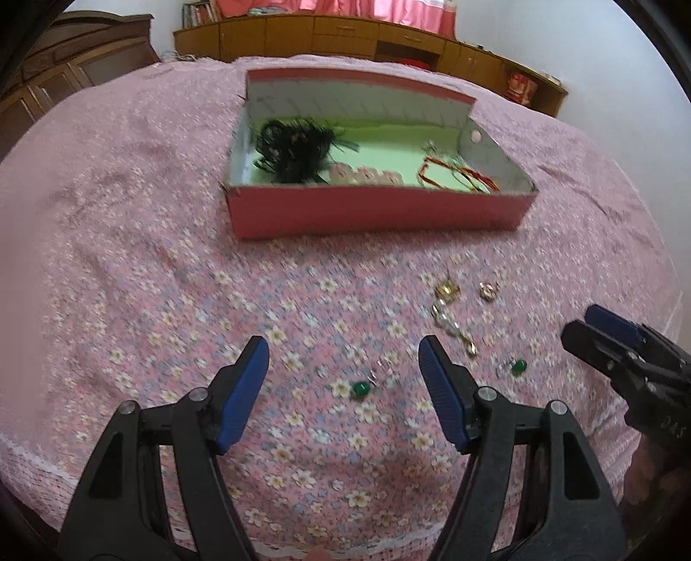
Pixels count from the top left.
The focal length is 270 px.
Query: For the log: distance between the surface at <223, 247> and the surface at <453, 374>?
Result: Roughly 0.163 metres.
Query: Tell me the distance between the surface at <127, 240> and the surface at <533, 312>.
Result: Roughly 0.329 metres.
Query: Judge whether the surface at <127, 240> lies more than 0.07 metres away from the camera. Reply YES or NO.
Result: YES.
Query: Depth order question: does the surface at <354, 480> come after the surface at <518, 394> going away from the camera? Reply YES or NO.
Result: NO.
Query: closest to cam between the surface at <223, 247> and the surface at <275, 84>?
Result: The surface at <223, 247>.
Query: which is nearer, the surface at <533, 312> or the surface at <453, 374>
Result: The surface at <453, 374>.
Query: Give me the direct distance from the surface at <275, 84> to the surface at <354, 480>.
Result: Roughly 0.325 metres.
